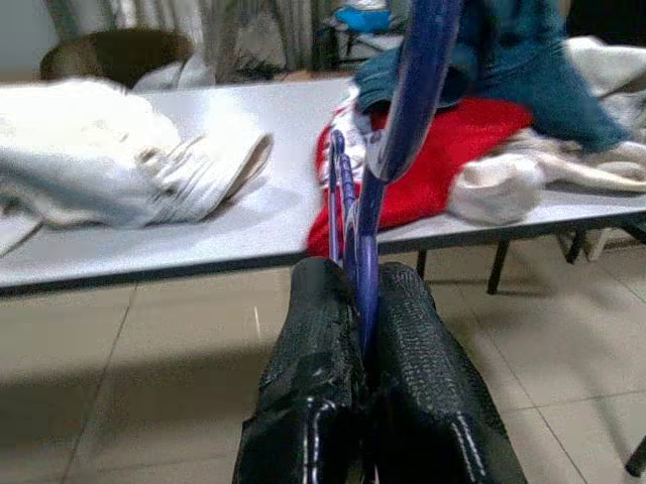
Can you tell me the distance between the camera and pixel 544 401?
0.902 meters

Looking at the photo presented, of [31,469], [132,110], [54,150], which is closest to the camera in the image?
[54,150]

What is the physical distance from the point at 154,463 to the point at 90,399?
243mm

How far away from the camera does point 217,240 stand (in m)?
0.376

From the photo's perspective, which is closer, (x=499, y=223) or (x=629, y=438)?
(x=499, y=223)

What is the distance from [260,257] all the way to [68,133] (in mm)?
208

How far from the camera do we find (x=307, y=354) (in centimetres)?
6.1

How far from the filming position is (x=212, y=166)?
15.24 inches

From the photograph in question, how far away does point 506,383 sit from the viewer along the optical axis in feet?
3.100

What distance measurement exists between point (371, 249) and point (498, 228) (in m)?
0.337

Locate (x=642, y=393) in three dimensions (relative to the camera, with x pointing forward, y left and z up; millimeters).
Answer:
(892, -702, -338)

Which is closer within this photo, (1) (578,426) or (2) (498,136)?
(2) (498,136)

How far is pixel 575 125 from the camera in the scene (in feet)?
1.411

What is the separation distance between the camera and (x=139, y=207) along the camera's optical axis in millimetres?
379

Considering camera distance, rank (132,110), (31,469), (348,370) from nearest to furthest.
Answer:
(348,370)
(132,110)
(31,469)

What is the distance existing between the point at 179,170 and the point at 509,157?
0.949 ft

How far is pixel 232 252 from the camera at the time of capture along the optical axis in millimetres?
361

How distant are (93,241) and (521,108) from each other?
454mm

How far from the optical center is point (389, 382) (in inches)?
2.42

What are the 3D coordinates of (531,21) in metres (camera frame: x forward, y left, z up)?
(0.398, -0.206, 0.215)

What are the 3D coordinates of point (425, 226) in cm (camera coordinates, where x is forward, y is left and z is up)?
(38.3, -9.7, 1.2)

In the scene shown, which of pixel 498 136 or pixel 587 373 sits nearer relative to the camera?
pixel 498 136

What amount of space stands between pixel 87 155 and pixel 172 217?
0.089m
